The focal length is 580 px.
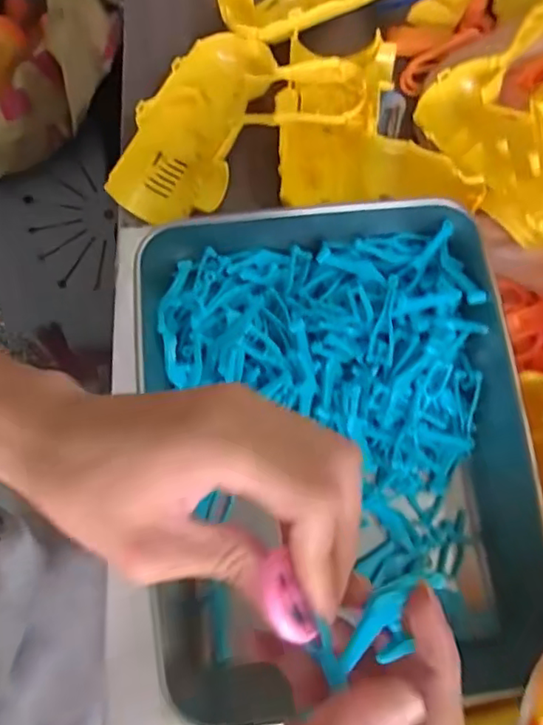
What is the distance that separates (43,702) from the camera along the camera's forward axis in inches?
15.03

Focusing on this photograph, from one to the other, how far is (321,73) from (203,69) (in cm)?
7.9

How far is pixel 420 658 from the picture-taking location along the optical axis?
0.196 metres

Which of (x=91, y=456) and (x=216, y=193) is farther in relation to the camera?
(x=216, y=193)

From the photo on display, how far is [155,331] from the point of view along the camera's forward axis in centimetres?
32.4

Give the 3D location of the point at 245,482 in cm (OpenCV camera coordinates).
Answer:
(-0.8, 3.8, 18.7)

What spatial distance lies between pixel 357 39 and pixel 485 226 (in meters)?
0.170

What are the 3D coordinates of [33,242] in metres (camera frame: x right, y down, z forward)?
(-0.282, -0.143, 0.675)

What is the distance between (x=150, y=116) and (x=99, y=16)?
14.79 inches

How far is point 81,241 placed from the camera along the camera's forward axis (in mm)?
678

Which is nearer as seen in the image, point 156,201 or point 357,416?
point 357,416

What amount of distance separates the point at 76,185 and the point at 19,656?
0.509 metres

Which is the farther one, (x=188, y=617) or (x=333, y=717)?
(x=188, y=617)

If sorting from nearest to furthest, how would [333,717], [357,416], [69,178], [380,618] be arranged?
[333,717] → [380,618] → [357,416] → [69,178]

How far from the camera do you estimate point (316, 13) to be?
36.6 cm

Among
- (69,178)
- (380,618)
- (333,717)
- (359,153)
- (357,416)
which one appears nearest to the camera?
(333,717)

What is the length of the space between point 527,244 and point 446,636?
0.233 m

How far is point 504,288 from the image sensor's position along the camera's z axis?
1.172ft

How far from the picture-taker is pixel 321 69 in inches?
13.88

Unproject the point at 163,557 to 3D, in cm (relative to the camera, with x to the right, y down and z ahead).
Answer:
(-3.7, 6.6, 20.0)

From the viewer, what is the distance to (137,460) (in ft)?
0.627

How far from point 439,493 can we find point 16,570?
0.861ft

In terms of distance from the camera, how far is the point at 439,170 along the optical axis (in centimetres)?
35.8
